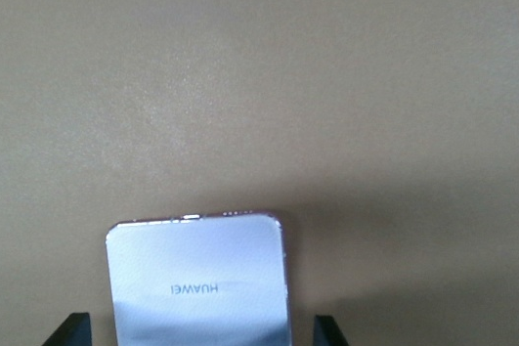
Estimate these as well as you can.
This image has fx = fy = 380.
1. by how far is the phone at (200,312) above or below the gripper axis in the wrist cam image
Up 1.0cm
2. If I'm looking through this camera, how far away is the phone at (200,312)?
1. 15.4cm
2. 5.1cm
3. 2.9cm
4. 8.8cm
1.
